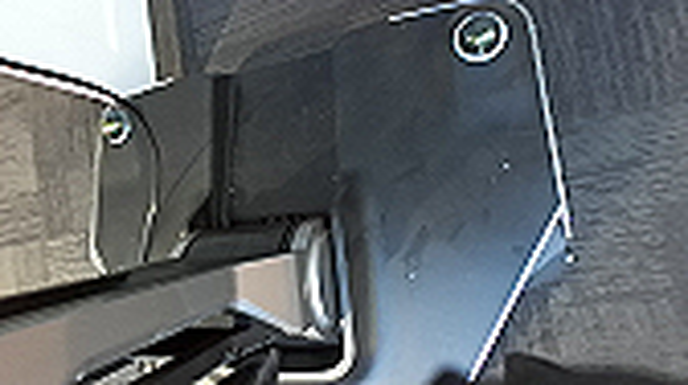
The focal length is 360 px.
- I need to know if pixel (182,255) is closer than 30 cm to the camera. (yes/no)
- No.
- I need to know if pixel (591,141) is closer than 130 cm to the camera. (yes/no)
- Yes.
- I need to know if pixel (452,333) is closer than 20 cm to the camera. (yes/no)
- No.
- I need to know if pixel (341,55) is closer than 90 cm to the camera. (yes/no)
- Yes.
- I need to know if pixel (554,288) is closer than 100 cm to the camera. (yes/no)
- Yes.
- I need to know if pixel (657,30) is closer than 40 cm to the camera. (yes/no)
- No.
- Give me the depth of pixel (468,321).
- Approximately 37.6 cm.
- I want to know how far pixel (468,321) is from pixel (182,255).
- Approximately 32.2 cm.
